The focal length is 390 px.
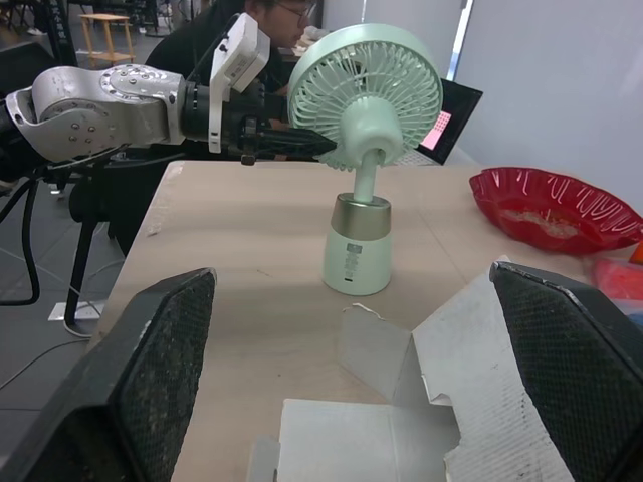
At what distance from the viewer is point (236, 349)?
34.6cm

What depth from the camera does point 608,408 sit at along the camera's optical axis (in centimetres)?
6.2

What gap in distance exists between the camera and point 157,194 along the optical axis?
1.882 ft

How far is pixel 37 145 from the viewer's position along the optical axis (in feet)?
0.961

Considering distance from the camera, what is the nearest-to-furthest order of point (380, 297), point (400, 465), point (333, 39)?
point (400, 465)
point (333, 39)
point (380, 297)

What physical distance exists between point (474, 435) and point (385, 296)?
0.777 feet

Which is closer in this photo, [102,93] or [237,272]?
[102,93]

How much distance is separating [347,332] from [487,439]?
151 mm

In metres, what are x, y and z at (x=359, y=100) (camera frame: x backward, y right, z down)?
(-0.351, 0.033, -0.128)

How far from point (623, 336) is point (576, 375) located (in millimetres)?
11

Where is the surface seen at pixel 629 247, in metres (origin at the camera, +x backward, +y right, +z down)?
(-0.538, 0.426, 0.005)

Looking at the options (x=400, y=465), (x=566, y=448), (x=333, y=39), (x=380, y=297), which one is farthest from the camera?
(x=380, y=297)

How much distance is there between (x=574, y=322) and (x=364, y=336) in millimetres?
248

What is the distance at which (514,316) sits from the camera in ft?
0.297

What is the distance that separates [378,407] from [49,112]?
332mm

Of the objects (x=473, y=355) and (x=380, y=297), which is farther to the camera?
(x=380, y=297)

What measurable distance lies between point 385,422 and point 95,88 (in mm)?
338

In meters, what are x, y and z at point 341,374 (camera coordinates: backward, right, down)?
(-0.334, 0.016, 0.111)

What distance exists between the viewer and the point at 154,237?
1.580 ft

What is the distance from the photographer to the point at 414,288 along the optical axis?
1.437 ft

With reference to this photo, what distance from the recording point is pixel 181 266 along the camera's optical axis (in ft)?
1.436

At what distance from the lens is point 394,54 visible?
0.338 meters

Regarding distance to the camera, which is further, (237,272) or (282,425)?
(237,272)
